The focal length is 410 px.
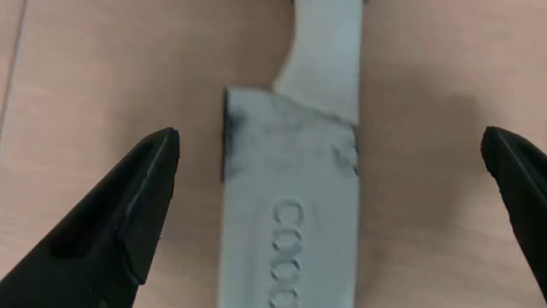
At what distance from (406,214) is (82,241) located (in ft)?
0.377

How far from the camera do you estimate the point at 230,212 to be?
143mm

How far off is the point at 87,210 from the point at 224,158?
6.3 cm

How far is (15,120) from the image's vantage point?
157 mm

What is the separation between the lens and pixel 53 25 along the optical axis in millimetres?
161

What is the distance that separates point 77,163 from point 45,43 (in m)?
0.048

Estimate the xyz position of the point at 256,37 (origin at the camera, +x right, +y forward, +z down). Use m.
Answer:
(-0.007, 0.161, -0.046)

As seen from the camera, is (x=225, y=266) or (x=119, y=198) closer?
(x=119, y=198)

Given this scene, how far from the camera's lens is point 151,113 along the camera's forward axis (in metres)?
0.158

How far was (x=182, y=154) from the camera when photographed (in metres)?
0.157

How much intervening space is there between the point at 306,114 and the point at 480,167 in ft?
0.246

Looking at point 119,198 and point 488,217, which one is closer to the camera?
point 119,198

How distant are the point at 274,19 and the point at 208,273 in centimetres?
10.1

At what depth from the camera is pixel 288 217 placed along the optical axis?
0.141 metres

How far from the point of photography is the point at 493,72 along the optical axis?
161 millimetres

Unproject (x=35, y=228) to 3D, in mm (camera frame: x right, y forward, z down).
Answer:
(-86, 154, 27)

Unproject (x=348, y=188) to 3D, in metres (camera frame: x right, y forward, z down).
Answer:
(0.027, 0.143, 0.012)

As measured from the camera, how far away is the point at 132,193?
0.094 metres

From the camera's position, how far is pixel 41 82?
15.9cm
